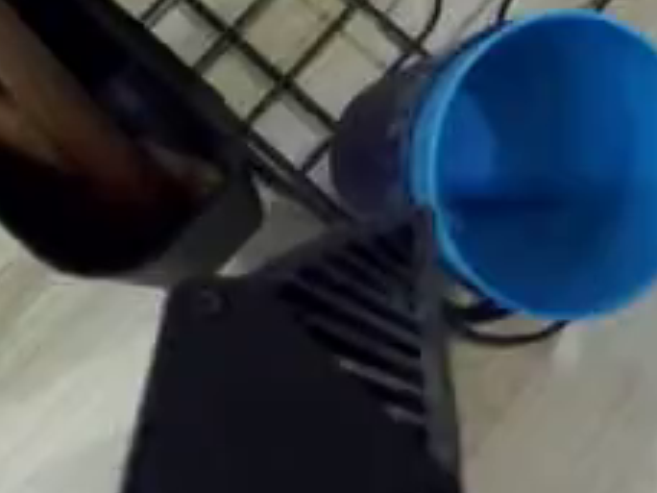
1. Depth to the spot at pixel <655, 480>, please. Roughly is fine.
37 cm.
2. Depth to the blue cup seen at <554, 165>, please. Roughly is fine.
33 cm.
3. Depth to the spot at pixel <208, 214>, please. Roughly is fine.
26 cm.
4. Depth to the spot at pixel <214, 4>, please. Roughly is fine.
40 cm.
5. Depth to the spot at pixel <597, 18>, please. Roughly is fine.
27 cm.
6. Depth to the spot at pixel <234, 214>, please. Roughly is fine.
29 cm.
